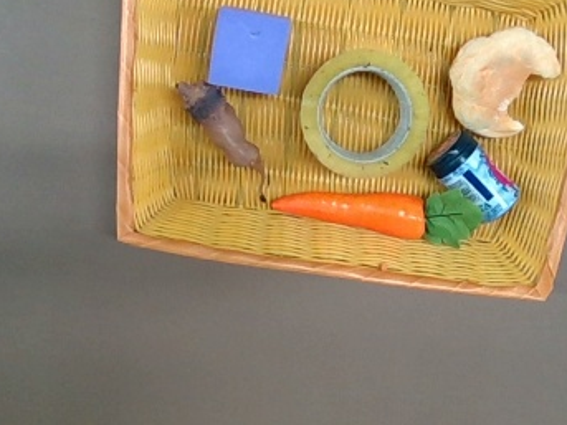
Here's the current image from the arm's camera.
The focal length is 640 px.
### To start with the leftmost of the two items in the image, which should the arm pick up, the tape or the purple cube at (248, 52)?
The purple cube.

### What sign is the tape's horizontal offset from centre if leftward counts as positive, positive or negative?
Negative.

